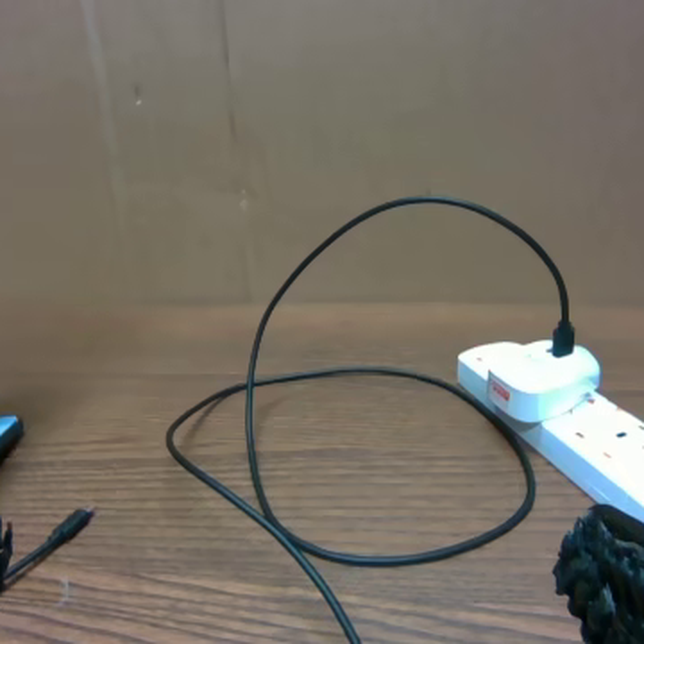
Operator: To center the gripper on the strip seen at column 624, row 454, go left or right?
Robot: right
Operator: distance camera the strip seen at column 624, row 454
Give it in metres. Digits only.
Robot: 0.349
